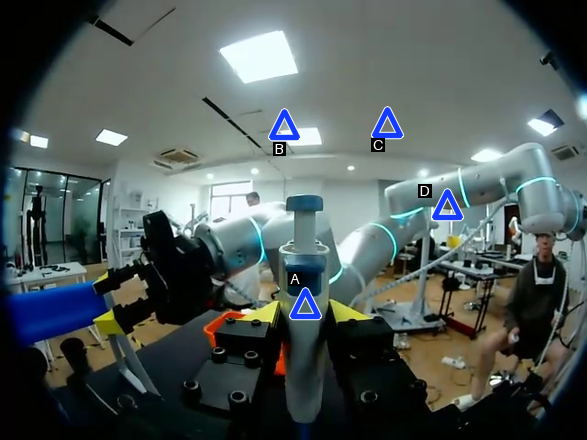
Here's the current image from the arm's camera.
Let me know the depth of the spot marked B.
Roughly 8.5 feet
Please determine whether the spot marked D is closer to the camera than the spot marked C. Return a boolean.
True
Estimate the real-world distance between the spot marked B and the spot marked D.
Roughly 9.0 feet
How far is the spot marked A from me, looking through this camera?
Roughly 0.3 feet
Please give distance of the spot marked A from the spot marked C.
Roughly 9.8 feet
